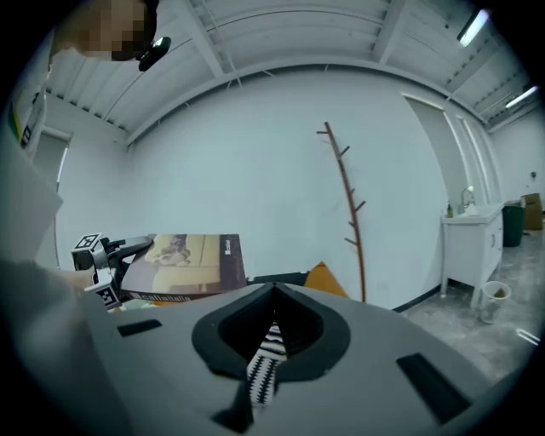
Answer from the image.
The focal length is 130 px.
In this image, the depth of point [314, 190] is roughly 927 millimetres.
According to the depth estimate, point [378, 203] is 840 millimetres from the camera.
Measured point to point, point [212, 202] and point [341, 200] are 1052 millimetres apart.
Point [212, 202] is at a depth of 1048 millimetres.
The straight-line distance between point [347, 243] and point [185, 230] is 1409 millimetres.
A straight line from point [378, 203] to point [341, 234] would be 401 millimetres long.
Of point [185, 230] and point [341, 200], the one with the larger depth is point [185, 230].
